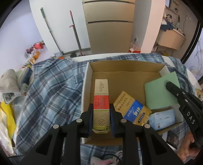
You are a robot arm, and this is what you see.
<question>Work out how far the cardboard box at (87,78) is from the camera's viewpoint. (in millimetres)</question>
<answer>Its depth is about 173 mm.</answer>
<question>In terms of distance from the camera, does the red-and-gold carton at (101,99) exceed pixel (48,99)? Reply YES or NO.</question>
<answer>NO.</answer>
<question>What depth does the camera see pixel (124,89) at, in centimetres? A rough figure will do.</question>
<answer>I'd say 19 cm.</answer>
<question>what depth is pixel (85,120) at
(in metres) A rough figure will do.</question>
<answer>0.08 m, roughly.</answer>
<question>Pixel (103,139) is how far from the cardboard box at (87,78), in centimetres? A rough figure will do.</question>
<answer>They're about 14 cm apart.</answer>
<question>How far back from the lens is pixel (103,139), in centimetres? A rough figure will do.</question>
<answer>Roughly 14 cm from the viewpoint.</answer>
